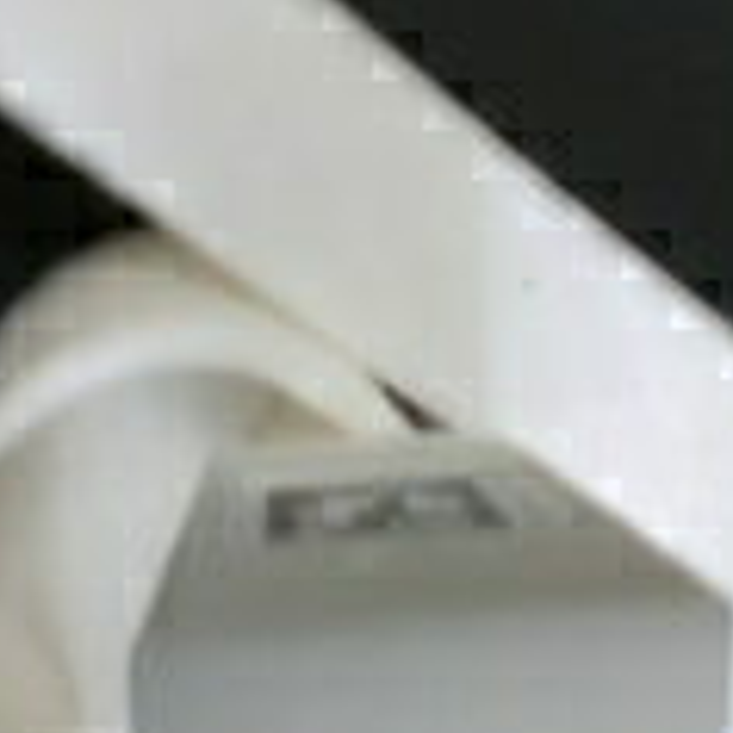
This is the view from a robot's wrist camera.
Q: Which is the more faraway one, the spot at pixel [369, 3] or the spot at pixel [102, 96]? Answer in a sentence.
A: Comparing the spot at pixel [102, 96] and the spot at pixel [369, 3], the more distant object is the spot at pixel [369, 3].
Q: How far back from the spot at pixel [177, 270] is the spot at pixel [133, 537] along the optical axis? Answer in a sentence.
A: Subtracting the depth of the spot at pixel [177, 270] from that of the spot at pixel [133, 537] gives 21 mm.
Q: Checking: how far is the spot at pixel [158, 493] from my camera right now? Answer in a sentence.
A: The distance from the camera to the spot at pixel [158, 493] is 142 mm.
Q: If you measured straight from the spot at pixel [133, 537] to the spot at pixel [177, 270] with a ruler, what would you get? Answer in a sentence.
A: A string stretched from the spot at pixel [133, 537] to the spot at pixel [177, 270] would measure 31 mm.
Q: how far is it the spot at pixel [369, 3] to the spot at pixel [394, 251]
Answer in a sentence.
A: In the real scene, the spot at pixel [369, 3] and the spot at pixel [394, 251] are separated by 33 mm, point to point.
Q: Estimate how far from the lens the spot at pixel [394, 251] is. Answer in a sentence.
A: Seen from the camera, the spot at pixel [394, 251] lies at a depth of 121 mm.
